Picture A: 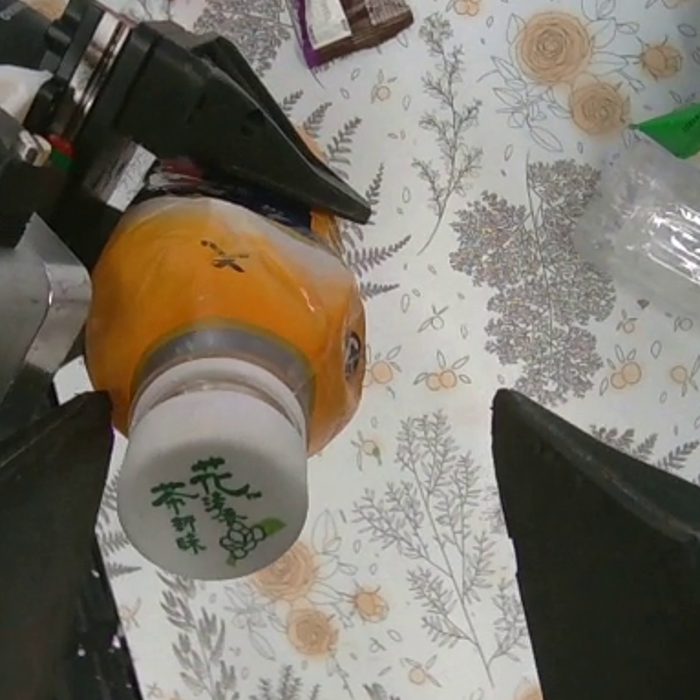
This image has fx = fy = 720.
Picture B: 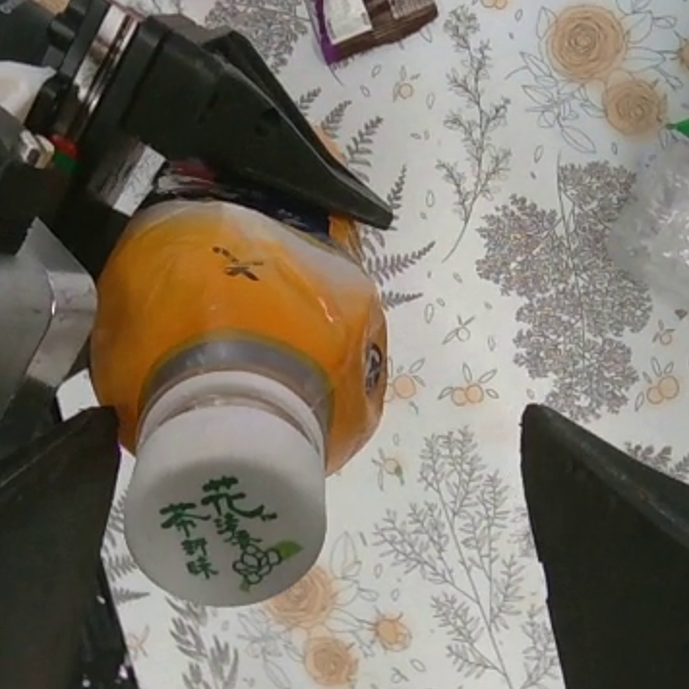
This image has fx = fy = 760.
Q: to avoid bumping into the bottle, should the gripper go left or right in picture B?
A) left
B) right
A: B)
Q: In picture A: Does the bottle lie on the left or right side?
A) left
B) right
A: A)
